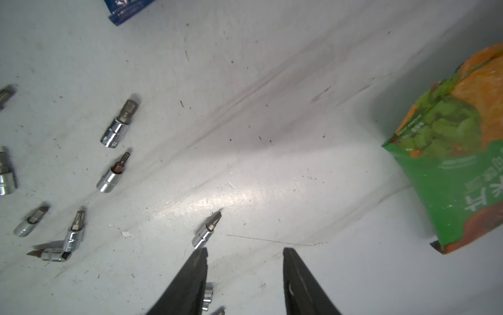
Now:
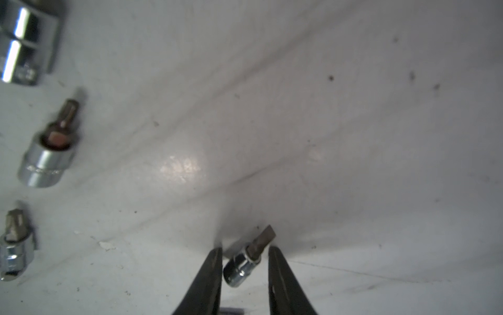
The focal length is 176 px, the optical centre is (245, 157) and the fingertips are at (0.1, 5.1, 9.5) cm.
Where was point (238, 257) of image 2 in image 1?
[202, 231]
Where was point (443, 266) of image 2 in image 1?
[318, 231]
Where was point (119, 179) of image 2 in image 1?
[140, 189]
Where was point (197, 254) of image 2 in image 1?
[180, 235]
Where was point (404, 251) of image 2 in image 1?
[293, 223]
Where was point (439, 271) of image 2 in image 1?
[317, 235]
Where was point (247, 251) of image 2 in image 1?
[207, 227]
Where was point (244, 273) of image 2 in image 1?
[205, 239]
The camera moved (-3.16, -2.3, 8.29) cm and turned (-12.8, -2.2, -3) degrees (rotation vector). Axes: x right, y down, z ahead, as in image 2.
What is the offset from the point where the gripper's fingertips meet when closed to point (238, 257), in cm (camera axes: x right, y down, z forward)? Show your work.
Same point in image 1: (202, 231)
Lens distortion: small
Corrected for the turn = (202, 231) rotated by (12.8, 2.2, 3) degrees = (209, 186)
Disparity in y = 186 - 257 = -71 px
Pixels from centre = 186 - 157 = 29 px
Depth = (focal length * move down - pixels from centre * move ahead) / disparity = (176 * (-2.3) - 29 * 8.29) / (-71) = (-404.8 - 240.41) / (-71) = -645.21 / (-71) = 9.1 cm
Right of the camera: about -0.4 cm
Down from the camera: about 4.8 cm
From the fingertips = (right, down, depth) - fingertips = (-0.4, 4.8, 9.1) - (0.1, 5.1, 9.5) = (-0.5, -0.3, -0.4) cm
Would the fingertips close on that exact spot? yes
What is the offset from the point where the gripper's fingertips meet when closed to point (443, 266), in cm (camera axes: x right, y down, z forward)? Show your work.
Same point in image 1: (318, 231)
Lens distortion: small
Corrected for the turn = (318, 231) rotated by (12.8, 2.2, 3) degrees = (318, 192)
Disparity in x = 318 - 443 = -125 px
Pixels from centre = 318 - 245 = 73 px
Depth = (focal length * move right - pixels from centre * move ahead) / disparity = (176 * (-3.16) - 73 * 8.29) / (-125) = (-556.16 - 605.17) / (-125) = -1161.33 / (-125) = 9.3 cm
Right of the camera: about 10.5 cm
Down from the camera: about 5.4 cm
From the fingertips = (right, down, depth) - fingertips = (10.5, 5.4, 9.3) - (0.1, 5.1, 9.5) = (10.4, 0.3, -0.2) cm
Would the fingertips close on that exact spot? no
